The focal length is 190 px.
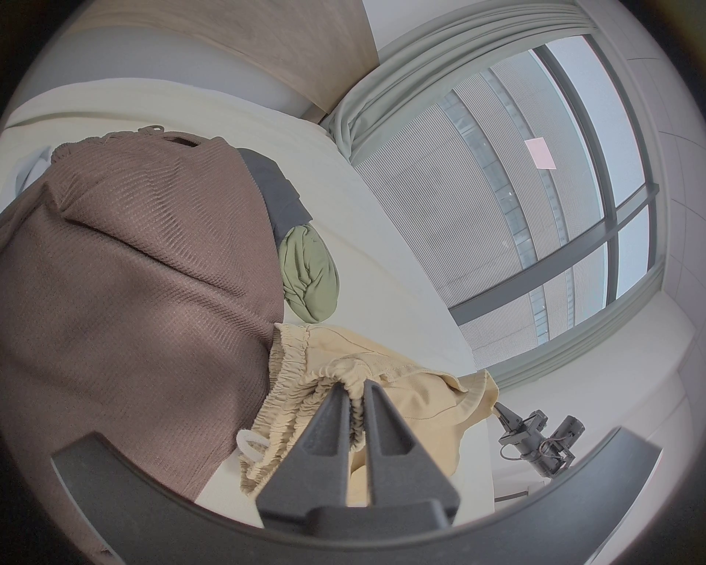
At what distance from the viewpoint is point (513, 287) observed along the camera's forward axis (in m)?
1.16

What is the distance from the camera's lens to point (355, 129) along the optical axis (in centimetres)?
80.7

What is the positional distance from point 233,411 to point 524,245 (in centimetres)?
165.2

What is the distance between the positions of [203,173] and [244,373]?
6.38 inches

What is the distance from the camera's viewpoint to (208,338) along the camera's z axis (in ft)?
0.34

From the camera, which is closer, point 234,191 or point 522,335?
point 234,191

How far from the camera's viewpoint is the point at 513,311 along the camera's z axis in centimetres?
122.4

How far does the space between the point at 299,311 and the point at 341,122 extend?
97.6 cm

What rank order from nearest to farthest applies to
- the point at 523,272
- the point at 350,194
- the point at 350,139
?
the point at 350,194
the point at 350,139
the point at 523,272

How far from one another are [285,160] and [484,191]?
1176mm

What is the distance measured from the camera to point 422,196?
1.07 metres

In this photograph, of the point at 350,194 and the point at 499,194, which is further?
the point at 499,194

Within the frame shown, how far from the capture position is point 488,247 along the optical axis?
1.13 metres

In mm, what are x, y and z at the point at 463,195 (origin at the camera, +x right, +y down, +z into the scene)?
(685, -537, 1013)

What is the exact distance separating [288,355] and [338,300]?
6.64 inches

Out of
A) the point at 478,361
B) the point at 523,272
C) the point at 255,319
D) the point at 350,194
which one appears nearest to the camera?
the point at 255,319

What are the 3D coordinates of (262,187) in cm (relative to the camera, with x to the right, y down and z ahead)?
(-10.2, -10.8, 19.1)

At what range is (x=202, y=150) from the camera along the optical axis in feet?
0.39

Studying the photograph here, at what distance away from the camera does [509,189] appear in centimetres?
91.6

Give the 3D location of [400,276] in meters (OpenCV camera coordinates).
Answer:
(0.161, -0.022, 0.629)

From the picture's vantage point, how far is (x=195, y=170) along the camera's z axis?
11.1 cm

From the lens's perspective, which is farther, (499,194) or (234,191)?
(499,194)

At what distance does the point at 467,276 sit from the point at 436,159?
0.83 m
